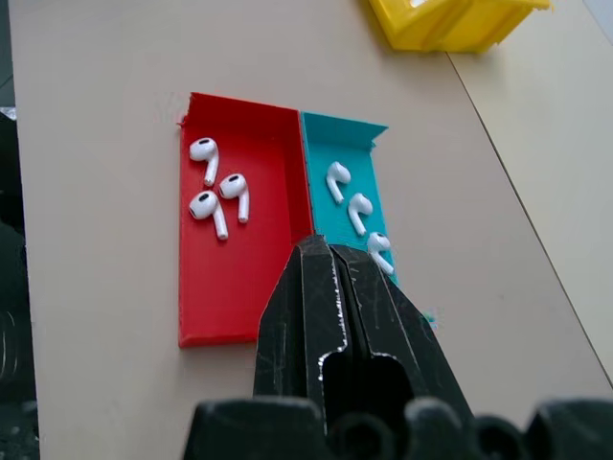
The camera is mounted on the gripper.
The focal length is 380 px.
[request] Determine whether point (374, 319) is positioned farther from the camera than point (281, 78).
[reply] Nope.
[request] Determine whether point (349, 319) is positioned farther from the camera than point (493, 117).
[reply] Nope.
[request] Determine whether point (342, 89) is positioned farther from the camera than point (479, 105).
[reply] Nope.
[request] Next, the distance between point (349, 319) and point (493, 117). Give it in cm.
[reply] 38.8 centimetres.
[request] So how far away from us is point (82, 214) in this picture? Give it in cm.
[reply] 20.6 centimetres.
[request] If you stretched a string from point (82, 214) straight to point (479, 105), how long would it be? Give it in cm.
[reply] 36.6 centimetres.
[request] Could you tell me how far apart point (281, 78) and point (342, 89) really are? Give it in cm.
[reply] 5.4 centimetres.
